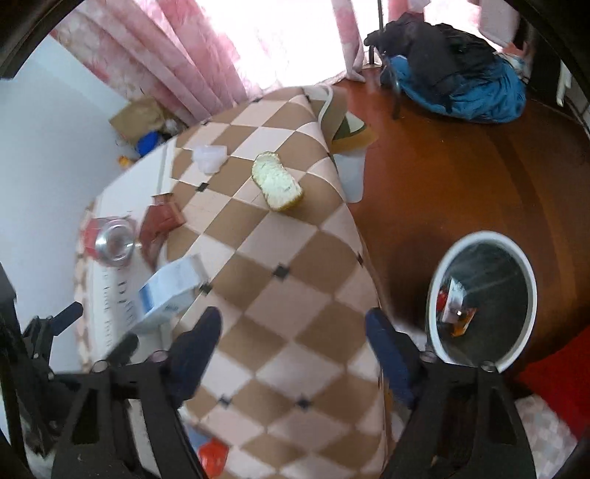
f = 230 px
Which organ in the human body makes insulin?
The pancreas
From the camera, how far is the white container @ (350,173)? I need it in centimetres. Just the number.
50.8
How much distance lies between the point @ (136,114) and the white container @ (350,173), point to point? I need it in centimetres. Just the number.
94.4
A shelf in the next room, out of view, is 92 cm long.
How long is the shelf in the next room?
92 cm
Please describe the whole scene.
A table with a patterned cover holds a piece of bread and several small items, including a can and a blue and white package. To the right, a round bin stands on a reddish-brown floor, with dark and blue fabric piled further back. Pink patterned curtains hang at the top, and black gripper fingers reach in from the bottom.
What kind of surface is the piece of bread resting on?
A table with a brown and cream checkered cover
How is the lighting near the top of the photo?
Bright light comes through the curtains and looks washed out in places.
